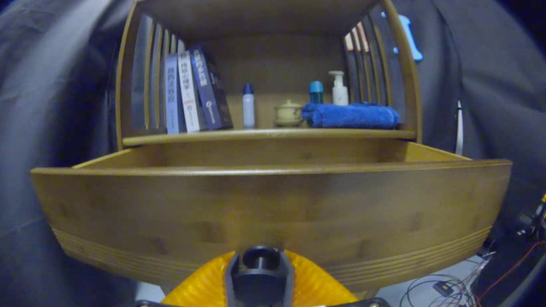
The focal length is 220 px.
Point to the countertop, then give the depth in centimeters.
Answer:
(268, 134), 33.6 centimeters

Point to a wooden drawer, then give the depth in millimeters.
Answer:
(268, 202), 131 millimeters

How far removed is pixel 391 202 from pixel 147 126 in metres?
0.480

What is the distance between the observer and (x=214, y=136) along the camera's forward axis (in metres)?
0.338

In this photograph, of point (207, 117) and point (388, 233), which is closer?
point (388, 233)

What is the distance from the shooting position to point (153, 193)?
5.21 inches

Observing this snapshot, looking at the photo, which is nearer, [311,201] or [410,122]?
[311,201]

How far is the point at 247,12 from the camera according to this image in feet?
1.558

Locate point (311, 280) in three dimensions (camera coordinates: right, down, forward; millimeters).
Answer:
(22, 77, 97)

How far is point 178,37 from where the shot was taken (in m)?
0.552

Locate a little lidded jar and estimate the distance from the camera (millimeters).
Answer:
(289, 113), 567 millimeters

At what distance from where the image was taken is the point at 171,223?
0.445 feet

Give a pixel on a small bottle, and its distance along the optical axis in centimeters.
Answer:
(248, 106), 58.0 centimeters

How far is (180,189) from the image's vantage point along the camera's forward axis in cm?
13.1

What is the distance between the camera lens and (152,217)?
0.445 ft

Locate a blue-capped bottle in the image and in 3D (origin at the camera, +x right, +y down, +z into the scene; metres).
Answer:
(316, 91), at (0.121, -0.197, 0.574)

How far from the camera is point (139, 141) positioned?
33.6cm

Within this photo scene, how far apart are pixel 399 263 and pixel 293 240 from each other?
0.350ft

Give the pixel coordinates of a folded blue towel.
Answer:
[351, 116]

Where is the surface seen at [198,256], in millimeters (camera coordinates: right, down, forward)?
(-55, 88, 140)

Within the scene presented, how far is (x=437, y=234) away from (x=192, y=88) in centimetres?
57.2

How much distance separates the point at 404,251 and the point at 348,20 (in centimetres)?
66.9

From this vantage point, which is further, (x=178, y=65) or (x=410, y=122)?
(x=178, y=65)
